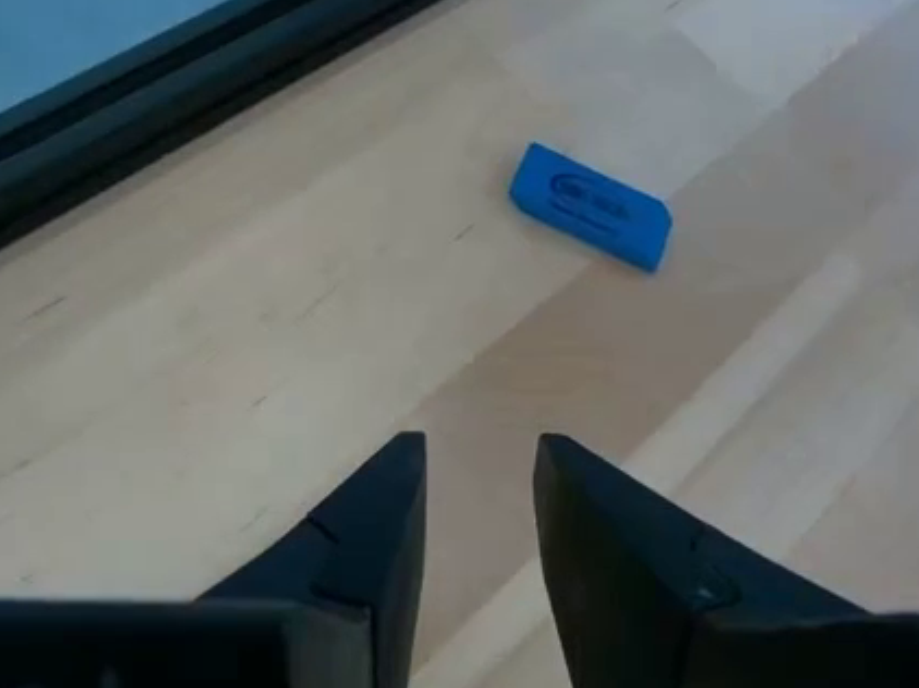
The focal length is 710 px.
Find how much the blue eraser near [593, 207] is above or below the end effector axis, per the wrist camera. [inches]
up by 1
How far forward must the end effector still travel before its fingertips draw even with the blue eraser near [593, 207] in inches? Digits only.
4
Is the blue eraser near [593, 207] to your left, gripper-wise?
no
